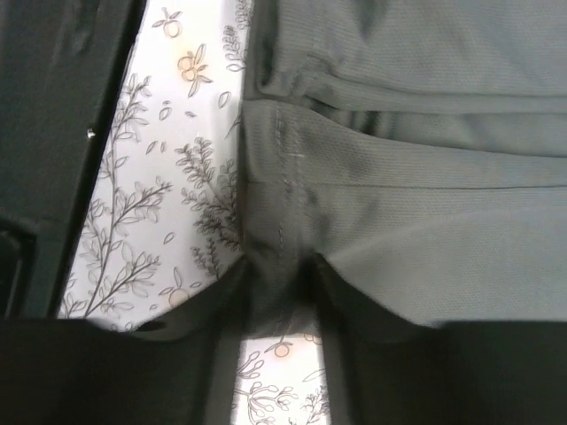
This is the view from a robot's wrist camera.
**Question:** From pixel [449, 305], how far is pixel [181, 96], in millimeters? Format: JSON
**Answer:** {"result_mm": 157}

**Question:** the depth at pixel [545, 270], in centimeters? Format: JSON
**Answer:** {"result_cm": 17.6}

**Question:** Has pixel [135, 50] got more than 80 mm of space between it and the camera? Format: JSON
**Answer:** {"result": true}

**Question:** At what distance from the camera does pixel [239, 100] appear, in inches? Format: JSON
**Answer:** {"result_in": 5.4}

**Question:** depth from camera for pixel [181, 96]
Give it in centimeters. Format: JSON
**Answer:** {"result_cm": 13.4}

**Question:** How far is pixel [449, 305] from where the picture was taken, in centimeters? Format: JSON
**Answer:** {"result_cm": 17.2}

